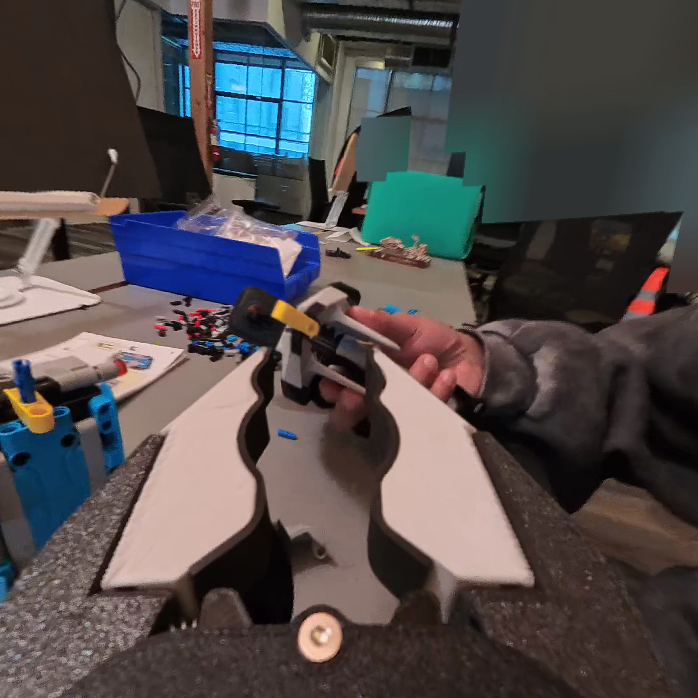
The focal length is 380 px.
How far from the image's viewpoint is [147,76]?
16.446ft

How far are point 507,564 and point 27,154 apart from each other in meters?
0.575

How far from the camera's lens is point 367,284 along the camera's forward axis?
0.911 metres

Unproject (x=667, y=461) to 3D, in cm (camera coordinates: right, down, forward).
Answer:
(27.2, 10.0, 34.0)

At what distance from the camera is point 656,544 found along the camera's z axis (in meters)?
1.215

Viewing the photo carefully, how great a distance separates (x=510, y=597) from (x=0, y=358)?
18.63 inches

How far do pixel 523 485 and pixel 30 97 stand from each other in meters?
0.606

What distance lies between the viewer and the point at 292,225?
5.592 ft

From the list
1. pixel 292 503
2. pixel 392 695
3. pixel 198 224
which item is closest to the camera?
pixel 392 695

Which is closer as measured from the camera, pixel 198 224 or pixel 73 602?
pixel 73 602

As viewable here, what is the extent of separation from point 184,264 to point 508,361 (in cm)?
48.7

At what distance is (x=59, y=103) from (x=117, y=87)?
10.0 centimetres

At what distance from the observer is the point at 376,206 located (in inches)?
58.71

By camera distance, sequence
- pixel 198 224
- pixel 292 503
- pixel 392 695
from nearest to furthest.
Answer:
1. pixel 392 695
2. pixel 292 503
3. pixel 198 224

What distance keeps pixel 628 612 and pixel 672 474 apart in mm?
369

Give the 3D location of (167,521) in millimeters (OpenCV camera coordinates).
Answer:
(-34, 32, 66)

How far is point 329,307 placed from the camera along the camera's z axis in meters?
0.204

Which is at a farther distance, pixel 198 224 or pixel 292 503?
pixel 198 224

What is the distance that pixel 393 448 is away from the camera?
0.097 m

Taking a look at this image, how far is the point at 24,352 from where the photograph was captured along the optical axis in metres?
0.373

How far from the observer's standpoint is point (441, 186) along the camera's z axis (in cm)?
142.3

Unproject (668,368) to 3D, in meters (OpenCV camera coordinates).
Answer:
(0.251, 0.019, 0.321)

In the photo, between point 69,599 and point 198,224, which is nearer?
point 69,599
